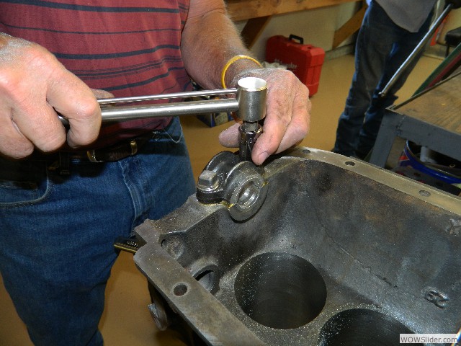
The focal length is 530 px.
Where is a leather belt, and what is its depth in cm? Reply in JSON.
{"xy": [93, 154], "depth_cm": 69.9}
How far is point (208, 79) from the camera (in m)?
0.804
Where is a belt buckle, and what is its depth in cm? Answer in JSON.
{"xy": [116, 157], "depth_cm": 72.8}
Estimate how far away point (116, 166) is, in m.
0.740
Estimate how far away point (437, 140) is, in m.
0.885
